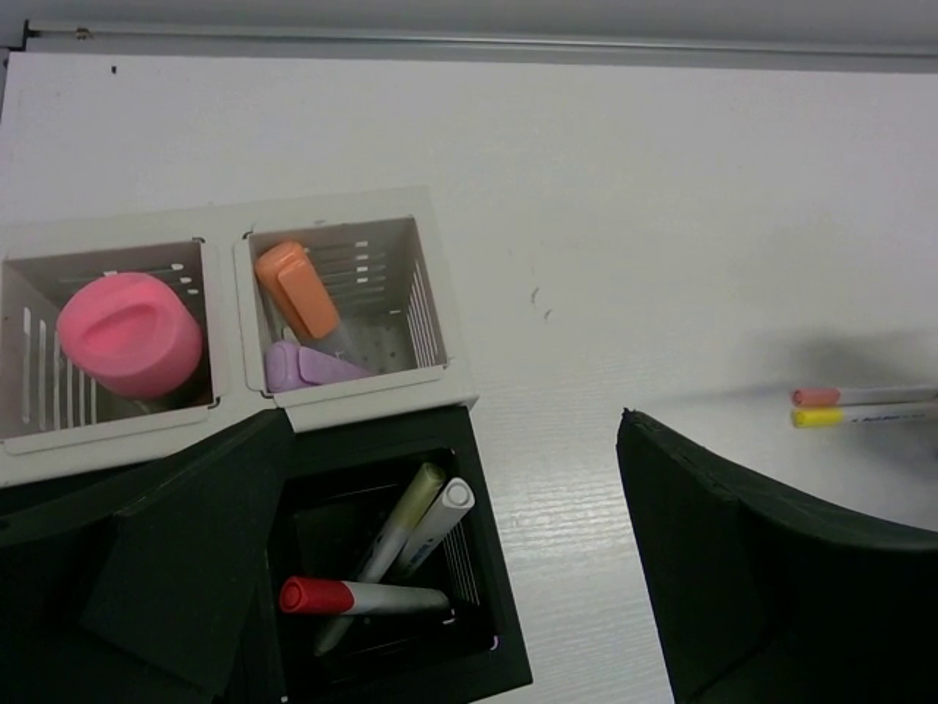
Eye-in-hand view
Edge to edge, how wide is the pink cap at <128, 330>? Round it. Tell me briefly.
Just about 5 centimetres.
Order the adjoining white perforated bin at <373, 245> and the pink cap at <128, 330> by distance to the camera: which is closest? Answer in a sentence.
Pretty sure it's the pink cap.
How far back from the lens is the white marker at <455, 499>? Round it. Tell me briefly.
Approximately 21 centimetres.
